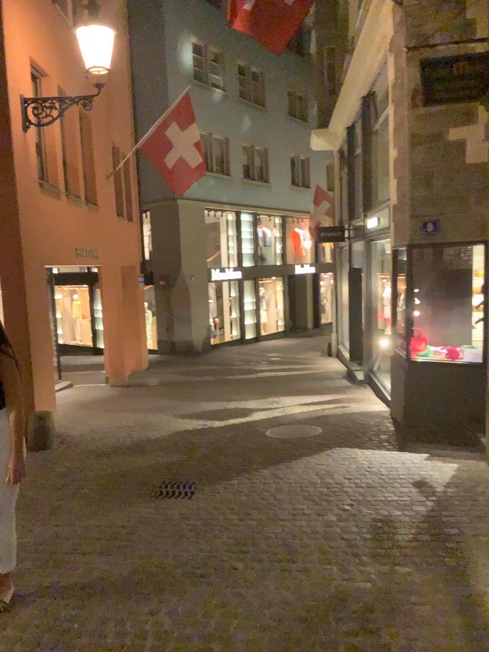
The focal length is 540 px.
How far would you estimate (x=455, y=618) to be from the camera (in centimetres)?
267

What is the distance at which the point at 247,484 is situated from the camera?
4762mm

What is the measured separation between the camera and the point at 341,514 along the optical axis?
401cm

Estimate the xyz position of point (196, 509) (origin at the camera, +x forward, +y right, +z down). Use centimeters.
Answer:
(422, -37, 148)

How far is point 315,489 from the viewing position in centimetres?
456

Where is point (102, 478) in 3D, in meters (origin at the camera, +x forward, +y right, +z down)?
(4.97, -1.30, 1.47)

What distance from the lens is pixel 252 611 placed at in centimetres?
279

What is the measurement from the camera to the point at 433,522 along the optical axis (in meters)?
3.81

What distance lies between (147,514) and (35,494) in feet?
3.70

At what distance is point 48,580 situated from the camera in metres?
3.17

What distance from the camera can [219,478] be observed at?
4.92m

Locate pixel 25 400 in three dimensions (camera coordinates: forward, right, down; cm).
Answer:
(293, -118, 44)

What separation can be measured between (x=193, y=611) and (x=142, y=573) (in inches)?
21.5

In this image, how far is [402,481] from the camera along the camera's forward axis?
4.68 m
